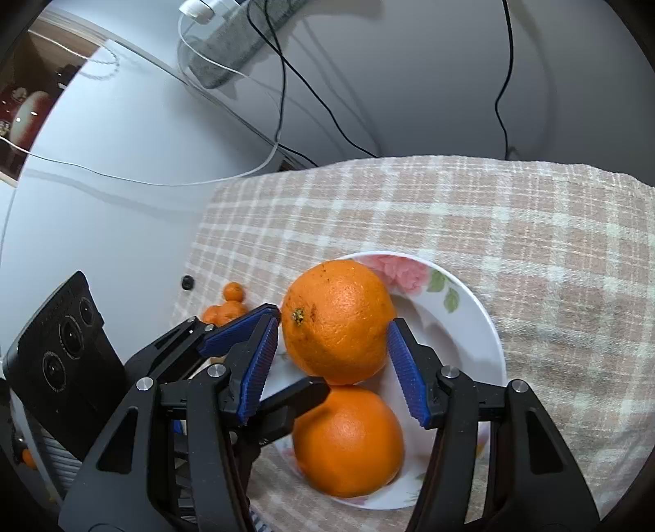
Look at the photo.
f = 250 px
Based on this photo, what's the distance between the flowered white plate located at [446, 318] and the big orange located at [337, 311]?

approx 6.6 cm

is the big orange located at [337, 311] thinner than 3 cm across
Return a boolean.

false

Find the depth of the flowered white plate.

Estimated at 13.1 cm.

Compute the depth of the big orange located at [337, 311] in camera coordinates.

Around 11.6 cm.

